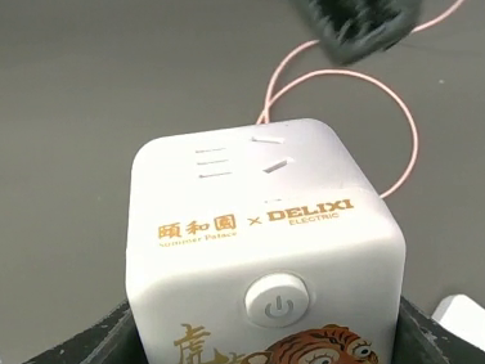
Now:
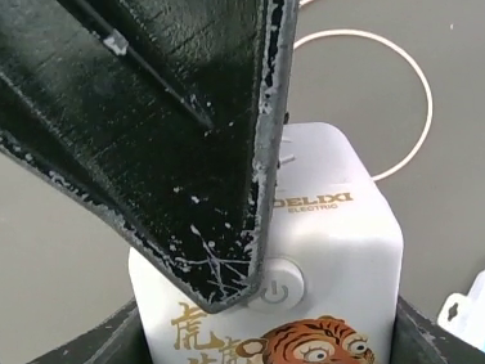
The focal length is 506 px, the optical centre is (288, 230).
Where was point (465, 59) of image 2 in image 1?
[449, 111]
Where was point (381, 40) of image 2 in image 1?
[378, 84]
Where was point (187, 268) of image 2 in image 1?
moved
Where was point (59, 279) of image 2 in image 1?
[60, 256]
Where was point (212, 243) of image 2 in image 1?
moved
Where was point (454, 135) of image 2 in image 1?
[433, 175]
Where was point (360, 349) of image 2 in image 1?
moved
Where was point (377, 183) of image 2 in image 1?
hidden
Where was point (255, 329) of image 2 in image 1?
moved
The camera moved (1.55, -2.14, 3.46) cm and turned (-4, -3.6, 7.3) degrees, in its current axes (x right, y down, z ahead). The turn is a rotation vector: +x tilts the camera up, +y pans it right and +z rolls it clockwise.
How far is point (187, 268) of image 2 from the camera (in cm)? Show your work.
Same point in image 1: it moved, so can't triangulate
Depth by eye ~ 9.2 cm
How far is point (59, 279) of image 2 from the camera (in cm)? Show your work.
Same point in image 1: (60, 256)
Lens distortion: small
Corrected for the turn = (60, 256) rotated by (4, 3.6, -7.3) degrees = (101, 246)
Disparity in x = 101 - 59 = 42 px
Pixels from centre = 101 - 288 = -187 px
Depth = (focal length * move right - pixels from centre * move ahead) / disparity = (506 * 1.55 - (-187) * 3.46) / 42 = (784.3 - (-647.02)) / 42 = 1431.32 / 42 = 34.1 cm
